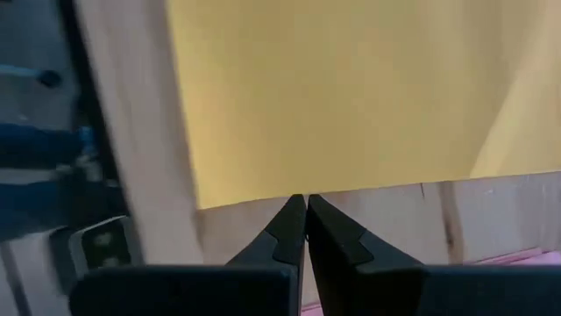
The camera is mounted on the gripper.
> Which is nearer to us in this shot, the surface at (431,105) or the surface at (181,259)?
the surface at (431,105)
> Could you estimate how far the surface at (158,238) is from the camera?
9.3 inches
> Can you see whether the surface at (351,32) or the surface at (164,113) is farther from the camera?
the surface at (164,113)
